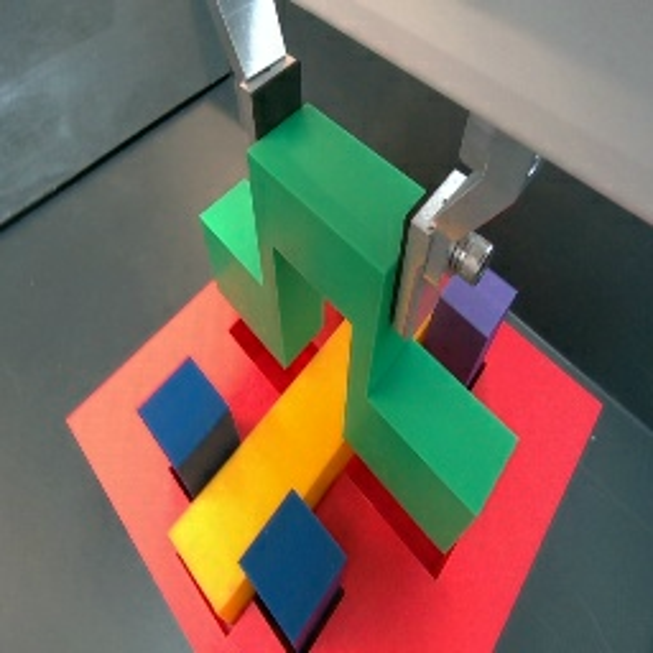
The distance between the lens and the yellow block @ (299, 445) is 20 centimetres.
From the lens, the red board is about 19 centimetres away.
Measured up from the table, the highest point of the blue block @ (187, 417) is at 11 centimetres.
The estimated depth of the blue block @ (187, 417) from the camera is 18 centimetres.
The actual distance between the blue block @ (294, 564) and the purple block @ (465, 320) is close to 12 centimetres.
